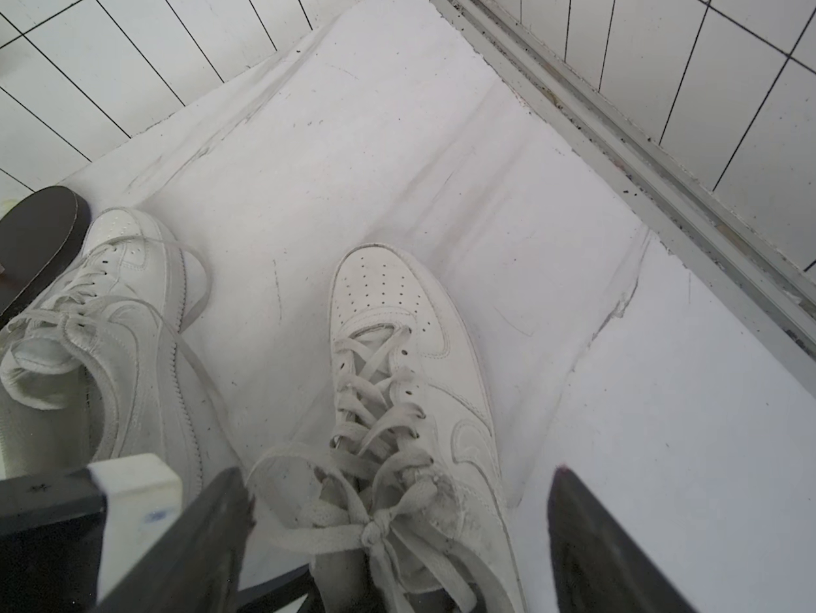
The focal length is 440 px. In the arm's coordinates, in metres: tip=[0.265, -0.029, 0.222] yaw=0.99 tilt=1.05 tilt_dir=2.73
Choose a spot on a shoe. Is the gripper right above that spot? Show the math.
Shoe: pixel (115, 317)
Going straight down, the gripper lands at: (474, 519)
Gap right in the picture ≈ -0.259 m
Gap up in the picture ≈ 0.122 m
Picture right, in the arm's axes = (cos(yaw), sin(yaw)) = (cos(0.99), sin(0.99)) = (0.549, 0.836)
Picture up, in the arm's axes = (-sin(yaw), cos(yaw)) = (-0.836, 0.549)
Move = gap right * picture right + gap up * picture up = -0.259 * (0.549, 0.836) + 0.122 * (-0.836, 0.549) = (-0.244, -0.150) m
New position = tip + move = (0.265, -0.029) + (-0.244, -0.150) = (0.021, -0.179) m
Length of the move = sqrt((-0.244)^2 + (-0.150)^2) = 0.286 m
Lined up (within 0.02 m)? 0.286 >= 0.02, so no
